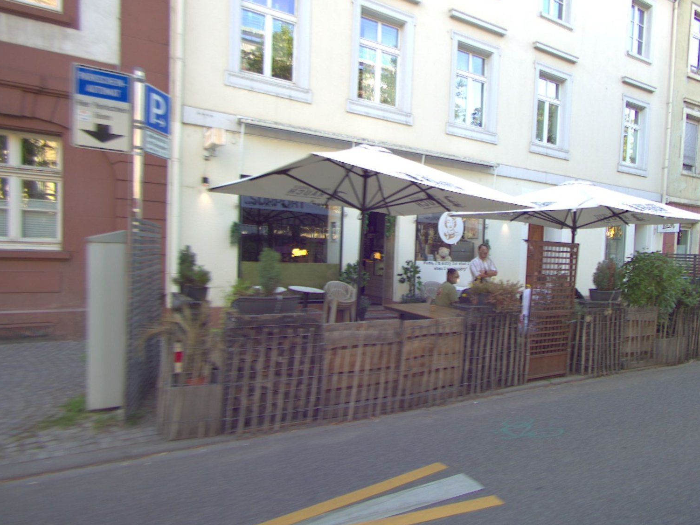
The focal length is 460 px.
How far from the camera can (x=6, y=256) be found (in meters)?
7.05

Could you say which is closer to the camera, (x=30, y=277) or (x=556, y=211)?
(x=30, y=277)

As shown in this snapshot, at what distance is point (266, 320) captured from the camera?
4334 millimetres

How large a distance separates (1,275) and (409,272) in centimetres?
692

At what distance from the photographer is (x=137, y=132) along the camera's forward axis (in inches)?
190

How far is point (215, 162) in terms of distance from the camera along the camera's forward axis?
8254mm

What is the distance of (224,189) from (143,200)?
1.52 m

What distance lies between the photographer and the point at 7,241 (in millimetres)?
7191

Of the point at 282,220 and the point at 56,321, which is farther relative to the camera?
the point at 282,220

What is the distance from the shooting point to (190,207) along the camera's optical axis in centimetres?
813

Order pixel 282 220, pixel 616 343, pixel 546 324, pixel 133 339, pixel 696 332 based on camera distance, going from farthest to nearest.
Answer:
pixel 282 220, pixel 696 332, pixel 616 343, pixel 546 324, pixel 133 339

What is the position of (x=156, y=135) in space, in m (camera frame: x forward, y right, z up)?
(5.11, -2.04, 1.30)

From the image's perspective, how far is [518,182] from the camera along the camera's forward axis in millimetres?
11706

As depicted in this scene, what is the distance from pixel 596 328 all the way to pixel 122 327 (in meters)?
6.00

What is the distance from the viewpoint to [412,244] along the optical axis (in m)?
11.0

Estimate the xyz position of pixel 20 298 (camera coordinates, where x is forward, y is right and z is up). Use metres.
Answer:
(7.13, -4.80, -0.51)

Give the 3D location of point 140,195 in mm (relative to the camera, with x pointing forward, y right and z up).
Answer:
(7771, -3370, 1047)

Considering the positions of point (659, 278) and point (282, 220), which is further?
point (282, 220)

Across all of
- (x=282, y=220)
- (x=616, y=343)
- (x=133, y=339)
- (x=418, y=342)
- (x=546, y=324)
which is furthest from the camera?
(x=282, y=220)

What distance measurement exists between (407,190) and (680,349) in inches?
218

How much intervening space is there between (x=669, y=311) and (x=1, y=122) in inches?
413

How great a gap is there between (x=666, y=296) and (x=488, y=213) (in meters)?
3.82

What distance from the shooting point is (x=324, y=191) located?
24.6 feet
